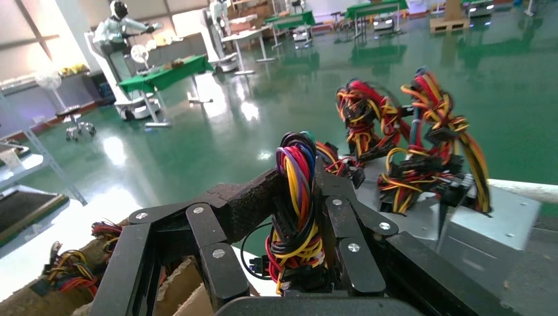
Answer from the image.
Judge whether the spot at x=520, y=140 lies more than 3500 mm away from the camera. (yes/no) no
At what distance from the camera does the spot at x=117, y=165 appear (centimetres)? 305.6 cm, roughly.
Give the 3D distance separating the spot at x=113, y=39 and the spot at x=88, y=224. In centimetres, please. Straight line: 328.3 cm.
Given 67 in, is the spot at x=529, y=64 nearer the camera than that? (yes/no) no
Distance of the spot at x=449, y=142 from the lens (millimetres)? I'd say 286 mm.
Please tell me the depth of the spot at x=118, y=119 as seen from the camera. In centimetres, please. About 453.0 cm.
